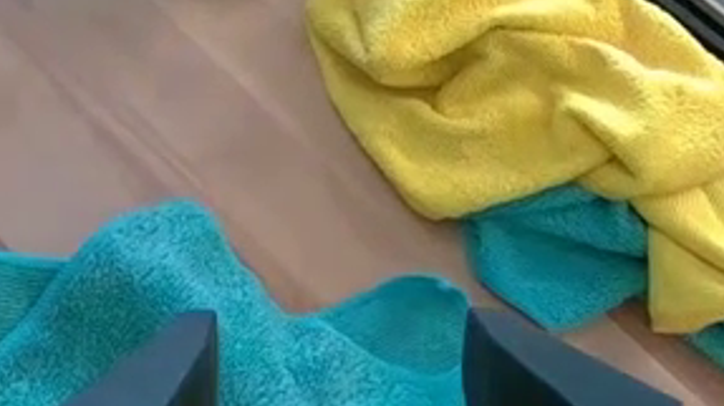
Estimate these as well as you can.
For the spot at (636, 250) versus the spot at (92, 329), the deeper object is the spot at (636, 250).
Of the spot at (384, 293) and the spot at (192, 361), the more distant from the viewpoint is the spot at (384, 293).
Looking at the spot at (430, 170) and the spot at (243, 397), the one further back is the spot at (430, 170).
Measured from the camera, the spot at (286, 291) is 36.3 cm away.
